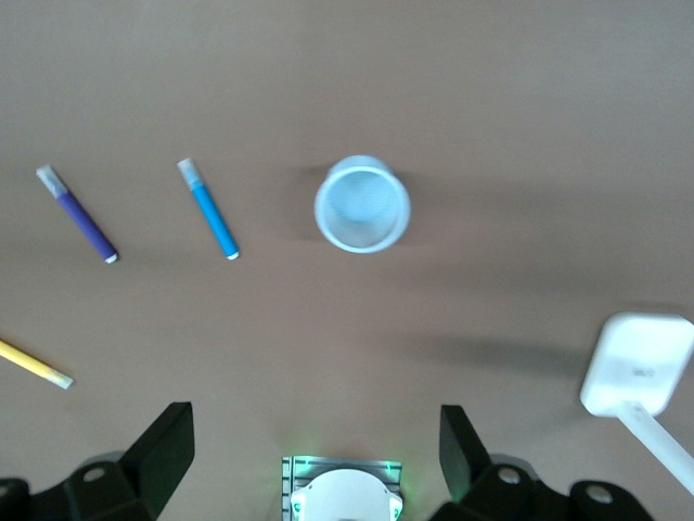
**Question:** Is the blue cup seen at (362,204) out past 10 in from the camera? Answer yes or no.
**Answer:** Yes

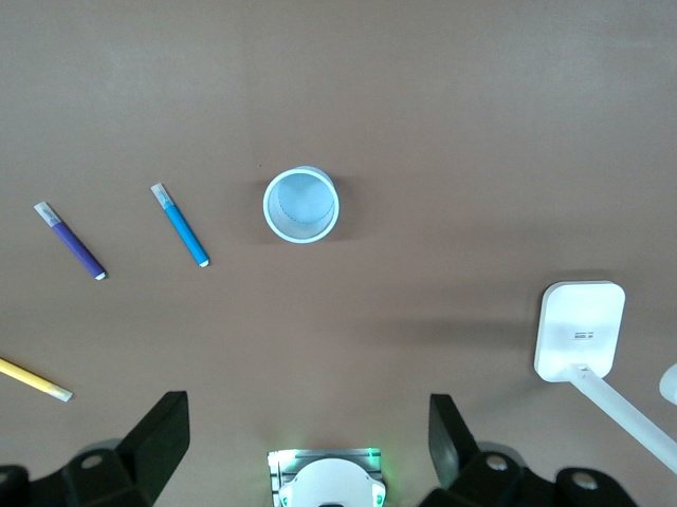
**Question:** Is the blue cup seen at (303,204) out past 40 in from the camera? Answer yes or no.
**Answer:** No

